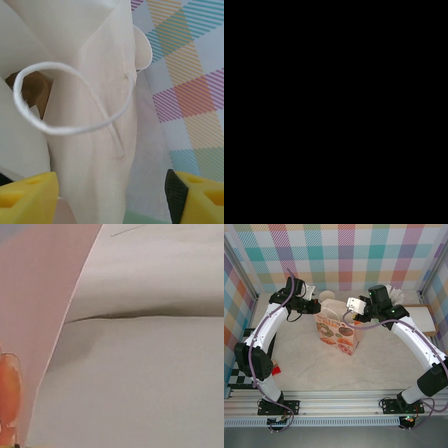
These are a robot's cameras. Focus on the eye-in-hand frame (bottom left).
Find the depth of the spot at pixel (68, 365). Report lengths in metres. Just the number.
0.275
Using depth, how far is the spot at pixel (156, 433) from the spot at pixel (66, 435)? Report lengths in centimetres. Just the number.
5.1
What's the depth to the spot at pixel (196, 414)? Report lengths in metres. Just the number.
0.277
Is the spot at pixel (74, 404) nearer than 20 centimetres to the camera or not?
nope
